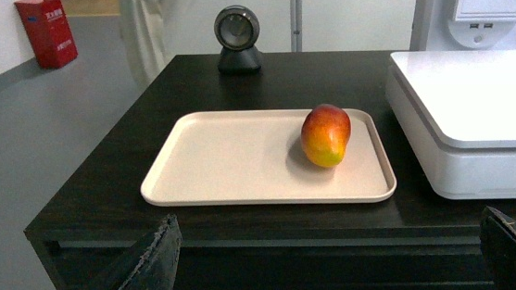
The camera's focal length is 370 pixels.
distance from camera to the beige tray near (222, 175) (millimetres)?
473mm
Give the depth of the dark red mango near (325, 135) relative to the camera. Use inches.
17.9in
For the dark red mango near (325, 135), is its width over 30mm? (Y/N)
Y
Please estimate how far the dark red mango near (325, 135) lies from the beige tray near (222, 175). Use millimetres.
139mm
